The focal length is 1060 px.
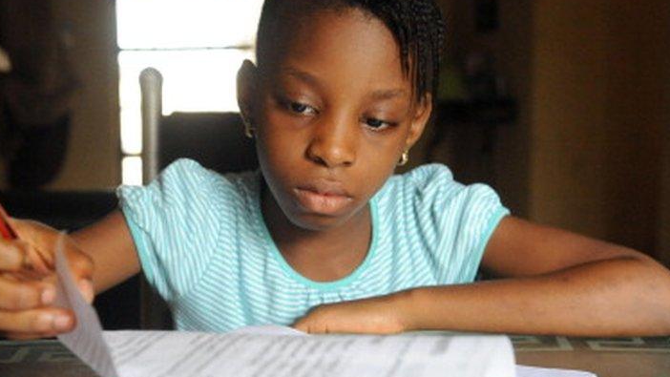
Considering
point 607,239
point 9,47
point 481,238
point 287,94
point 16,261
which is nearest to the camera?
point 16,261

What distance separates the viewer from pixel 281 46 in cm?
90

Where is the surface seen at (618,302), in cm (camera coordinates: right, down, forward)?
(24, 10, 90)

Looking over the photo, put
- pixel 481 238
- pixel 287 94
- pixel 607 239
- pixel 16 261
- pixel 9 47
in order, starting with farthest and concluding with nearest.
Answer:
pixel 9 47
pixel 607 239
pixel 481 238
pixel 287 94
pixel 16 261

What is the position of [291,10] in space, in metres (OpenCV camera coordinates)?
(-0.04, -0.15, 0.90)

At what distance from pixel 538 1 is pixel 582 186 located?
87cm

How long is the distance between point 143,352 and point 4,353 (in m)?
0.31

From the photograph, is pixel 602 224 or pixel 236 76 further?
pixel 602 224

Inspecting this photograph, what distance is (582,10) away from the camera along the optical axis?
4.78 meters

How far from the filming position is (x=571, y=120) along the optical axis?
484 cm

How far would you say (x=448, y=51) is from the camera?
20.4 feet

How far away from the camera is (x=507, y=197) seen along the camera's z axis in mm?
5269

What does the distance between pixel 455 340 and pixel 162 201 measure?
568 millimetres

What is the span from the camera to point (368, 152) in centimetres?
86

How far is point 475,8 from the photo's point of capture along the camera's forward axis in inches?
228

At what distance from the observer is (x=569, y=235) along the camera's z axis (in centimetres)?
103

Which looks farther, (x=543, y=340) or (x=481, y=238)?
(x=481, y=238)

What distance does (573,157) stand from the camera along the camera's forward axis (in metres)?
4.88

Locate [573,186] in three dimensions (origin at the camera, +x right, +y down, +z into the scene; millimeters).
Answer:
(1096, -9, 4907)

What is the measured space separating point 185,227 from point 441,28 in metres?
0.33

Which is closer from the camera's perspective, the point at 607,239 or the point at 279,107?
the point at 279,107

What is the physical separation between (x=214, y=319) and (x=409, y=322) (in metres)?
0.30

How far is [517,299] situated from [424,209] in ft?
0.85
